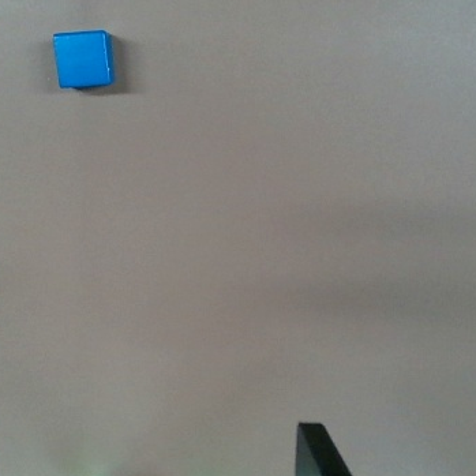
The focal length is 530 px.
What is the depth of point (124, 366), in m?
0.661
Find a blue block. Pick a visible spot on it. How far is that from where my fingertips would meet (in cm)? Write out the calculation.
Where the fingertips would meet: pixel (147, 434), depth ≈ 16.4 cm
Blue block: pixel (83, 52), depth ≈ 50.1 cm
Forward = object depth − fingertip depth = 50.1 − 16.4 = 33.7 cm
Right of the fingertips ≈ -8.3 cm
Down from the fingertips ≈ -24.0 cm
Straight-line distance = √(forward² + right² + down²) = √(33.7² + (-8.3)² + (-24.0)²) = 42.2 cm
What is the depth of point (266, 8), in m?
0.531
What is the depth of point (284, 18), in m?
0.534
